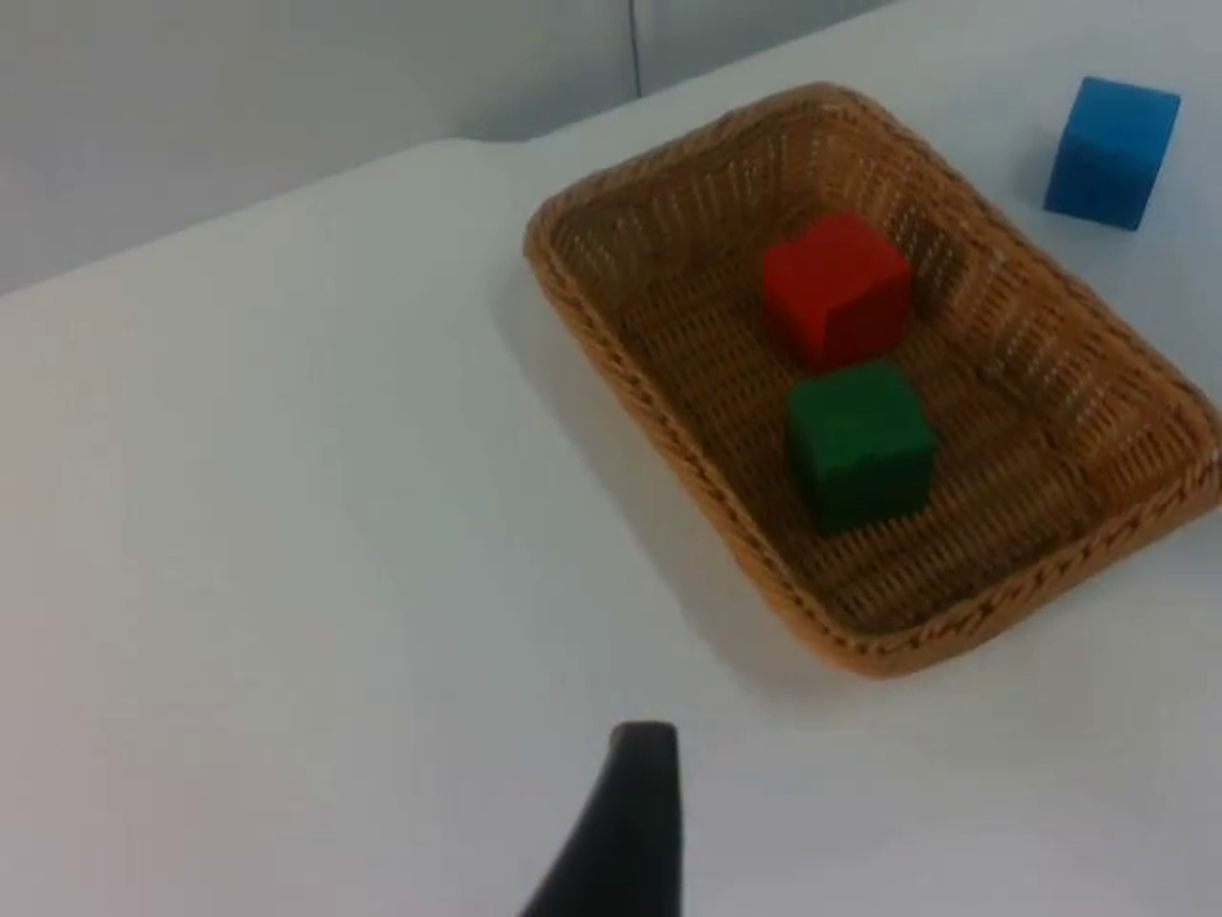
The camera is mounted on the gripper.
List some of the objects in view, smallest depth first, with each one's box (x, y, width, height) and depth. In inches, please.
- green cube: [785, 361, 151, 174], 18.8 in
- brown wicker basket: [525, 84, 697, 592], 20.6 in
- red cube: [764, 212, 147, 161], 20.7 in
- blue cube: [1044, 76, 136, 153], 22.8 in

